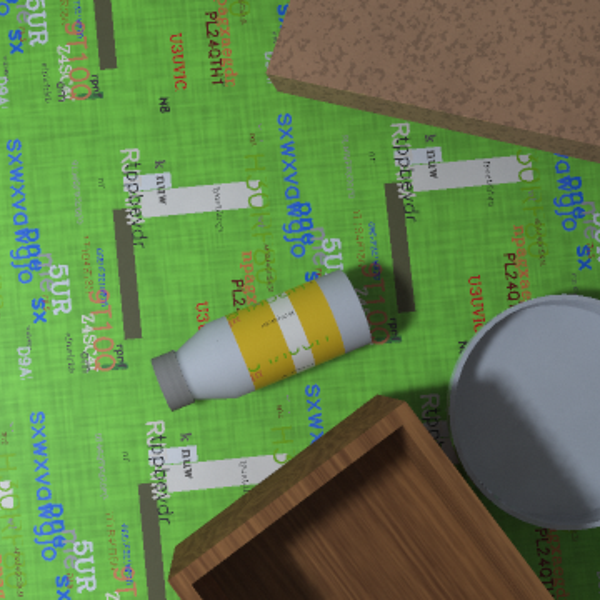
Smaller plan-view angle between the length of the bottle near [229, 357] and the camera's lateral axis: 23 degrees
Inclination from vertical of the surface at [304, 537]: 90 degrees
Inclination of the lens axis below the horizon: 84 degrees
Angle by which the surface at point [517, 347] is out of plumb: 90 degrees
